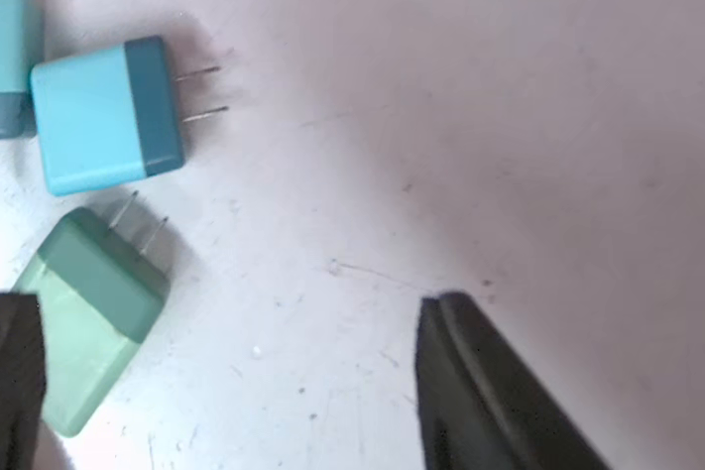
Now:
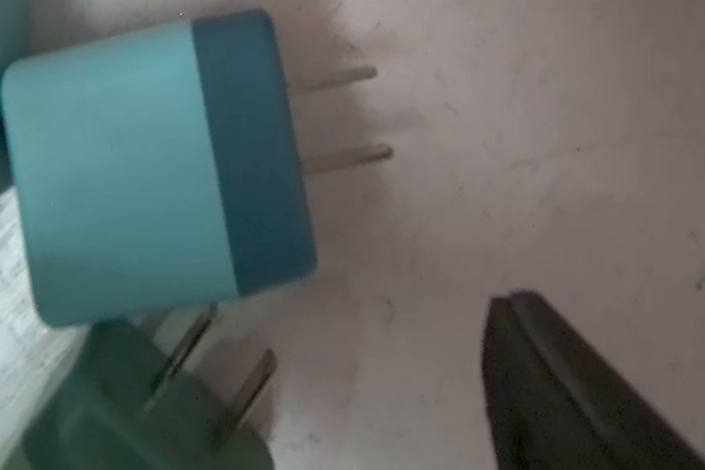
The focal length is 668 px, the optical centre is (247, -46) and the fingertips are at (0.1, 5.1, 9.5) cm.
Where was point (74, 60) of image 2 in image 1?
[66, 64]
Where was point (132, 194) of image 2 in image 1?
[93, 128]
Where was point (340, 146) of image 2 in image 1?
[199, 105]
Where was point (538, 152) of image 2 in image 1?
[316, 116]
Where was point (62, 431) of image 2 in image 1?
[56, 245]
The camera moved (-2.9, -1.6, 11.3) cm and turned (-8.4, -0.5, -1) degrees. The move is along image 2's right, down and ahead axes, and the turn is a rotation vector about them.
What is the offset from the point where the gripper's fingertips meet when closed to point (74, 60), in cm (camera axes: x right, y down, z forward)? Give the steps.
In image 1: (66, 64)
Lens distortion: small, but non-square pixels can throw off triangulation
Depth ≈ 10.4 cm
Right of the camera ≈ -2.7 cm
Down from the camera ≈ 1.5 cm
Offset = (right, down, depth) - fingertips = (-2.7, 1.5, 10.4) - (0.1, 5.1, 9.5) = (-2.8, -3.6, 0.9) cm
If I closed now, would that point be between the fingertips? no
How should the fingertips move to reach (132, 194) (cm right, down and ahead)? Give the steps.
In image 1: (93, 128)
Lens distortion: small
Corrected for the turn = (93, 128) rotated by (8.4, 0.5, 1) degrees = (101, 24)
Disparity in y = 24 - 194 = -170 px
Pixels from centre = 24 - (-46) = 70 px
Depth = (focal length * move down - pixels from centre * move ahead) / disparity = (668 * (-1.6) - 70 * 11.3) / (-170) = (-1068.8 - 791) / (-170) = -1859.8 / (-170) = 10.9 cm
Right of the camera ≈ -1.9 cm
Down from the camera ≈ 3.7 cm
Offset = (right, down, depth) - fingertips = (-1.9, 3.7, 10.9) - (0.1, 5.1, 9.5) = (-2.0, -1.4, 1.4) cm
If I closed now, would that point be between the fingertips? no
